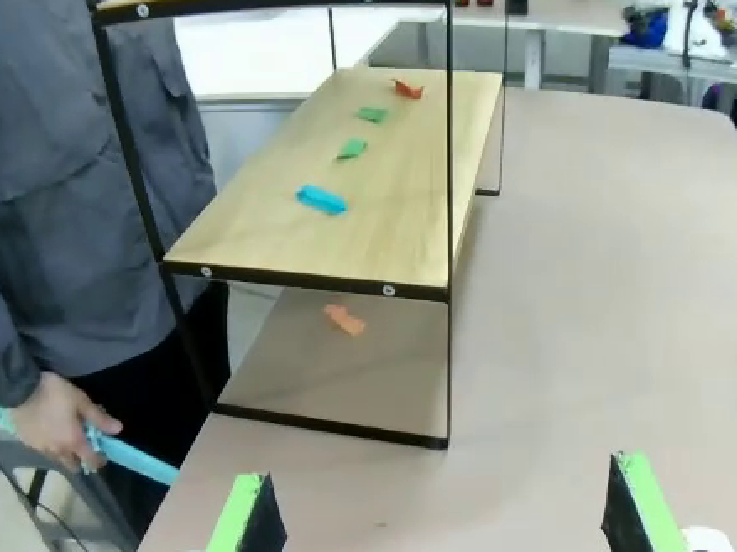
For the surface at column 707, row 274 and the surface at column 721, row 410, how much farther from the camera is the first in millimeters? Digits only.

147

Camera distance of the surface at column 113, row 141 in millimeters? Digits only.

575

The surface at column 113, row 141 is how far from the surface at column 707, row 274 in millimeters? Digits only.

648

